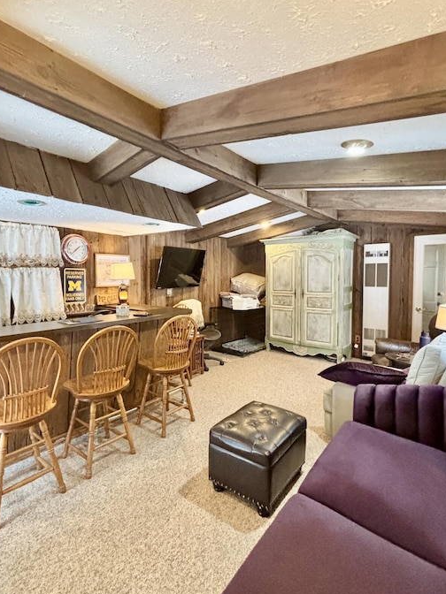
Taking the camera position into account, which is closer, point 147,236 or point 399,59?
point 399,59

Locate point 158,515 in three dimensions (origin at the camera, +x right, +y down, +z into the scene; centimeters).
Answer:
(-40, 134, 199)

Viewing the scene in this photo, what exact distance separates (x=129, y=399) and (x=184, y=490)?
133 centimetres

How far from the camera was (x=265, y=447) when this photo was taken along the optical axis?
200 centimetres

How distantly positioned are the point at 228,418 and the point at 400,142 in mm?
2202

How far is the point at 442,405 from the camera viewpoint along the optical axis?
2017 mm

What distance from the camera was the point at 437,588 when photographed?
44.5 inches

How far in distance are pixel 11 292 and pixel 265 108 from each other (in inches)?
116

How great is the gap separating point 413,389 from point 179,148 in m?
2.09

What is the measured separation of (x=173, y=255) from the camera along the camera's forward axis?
15.6 feet

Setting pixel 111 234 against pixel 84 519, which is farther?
pixel 111 234

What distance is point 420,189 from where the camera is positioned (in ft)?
11.3

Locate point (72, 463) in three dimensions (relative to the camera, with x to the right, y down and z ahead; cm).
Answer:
(-119, 131, 248)

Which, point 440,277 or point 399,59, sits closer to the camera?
point 399,59

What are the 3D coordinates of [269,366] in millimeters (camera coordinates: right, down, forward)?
(704, 1076, 5104)

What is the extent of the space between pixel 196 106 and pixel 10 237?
8.15ft

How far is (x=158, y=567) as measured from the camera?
1.65 m

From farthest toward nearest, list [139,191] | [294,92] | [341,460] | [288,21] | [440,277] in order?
[440,277], [139,191], [341,460], [294,92], [288,21]

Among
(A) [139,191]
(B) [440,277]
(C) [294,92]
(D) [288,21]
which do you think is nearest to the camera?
(D) [288,21]

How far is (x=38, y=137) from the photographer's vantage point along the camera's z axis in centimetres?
196

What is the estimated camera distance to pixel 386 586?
1.12 meters

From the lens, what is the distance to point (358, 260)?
569 centimetres

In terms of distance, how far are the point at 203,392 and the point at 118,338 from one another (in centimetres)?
189
